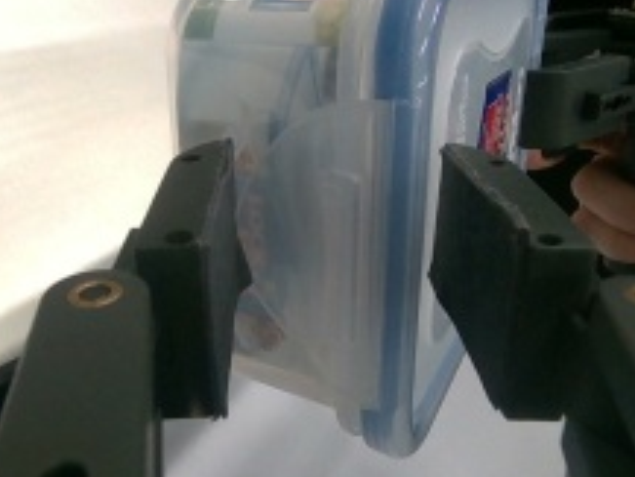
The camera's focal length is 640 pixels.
**Question:** The container at 364,124 — depth?
**Answer:** 11.1 cm from the camera.

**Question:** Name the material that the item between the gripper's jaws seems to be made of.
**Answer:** Clear plastic

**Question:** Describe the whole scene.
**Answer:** A dark gripper's two jaws are open on either side of a see-through container with a blue-edged lid, which is tipped on its side. Some items can be dimly seen inside the container, and a colourful label is on its lid. Part of a hand and another dark gripping device are at the right, against a pale, plain background.

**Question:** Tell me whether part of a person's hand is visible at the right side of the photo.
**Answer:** Yes, some fingers are visible.

